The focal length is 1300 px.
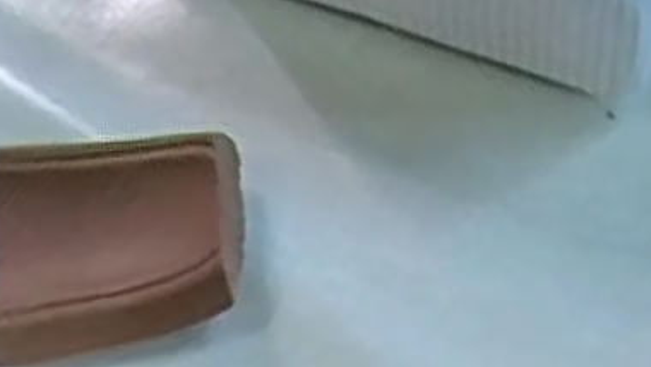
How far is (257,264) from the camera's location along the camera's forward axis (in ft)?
1.552

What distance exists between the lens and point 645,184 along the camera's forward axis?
47.3cm

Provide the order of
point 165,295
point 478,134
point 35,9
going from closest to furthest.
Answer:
point 165,295 < point 478,134 < point 35,9

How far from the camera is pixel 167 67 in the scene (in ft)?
1.749

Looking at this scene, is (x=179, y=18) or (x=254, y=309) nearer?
(x=254, y=309)

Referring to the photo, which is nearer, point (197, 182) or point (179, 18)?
point (197, 182)

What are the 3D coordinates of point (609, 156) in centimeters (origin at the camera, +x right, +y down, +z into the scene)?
(10.7, -1.0, 48.6)

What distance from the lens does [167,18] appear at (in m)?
0.548

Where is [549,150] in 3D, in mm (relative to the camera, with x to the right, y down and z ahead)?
(86, -13, 495)

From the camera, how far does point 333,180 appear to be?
497mm

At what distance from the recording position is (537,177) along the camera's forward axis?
19.18 inches

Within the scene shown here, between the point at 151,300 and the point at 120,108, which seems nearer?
the point at 151,300

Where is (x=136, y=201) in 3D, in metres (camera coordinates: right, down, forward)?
(-0.067, 0.007, 0.474)

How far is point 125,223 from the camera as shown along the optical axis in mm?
469

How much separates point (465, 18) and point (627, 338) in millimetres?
136

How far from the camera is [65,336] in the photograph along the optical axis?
450 millimetres

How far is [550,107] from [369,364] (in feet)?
0.430

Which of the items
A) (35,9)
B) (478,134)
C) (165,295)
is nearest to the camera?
(165,295)

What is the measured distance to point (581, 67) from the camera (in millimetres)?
485

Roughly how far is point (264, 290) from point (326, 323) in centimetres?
2.6

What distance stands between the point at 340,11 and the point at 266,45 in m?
0.033

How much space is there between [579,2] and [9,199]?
0.217 meters

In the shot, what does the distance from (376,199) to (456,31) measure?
72mm
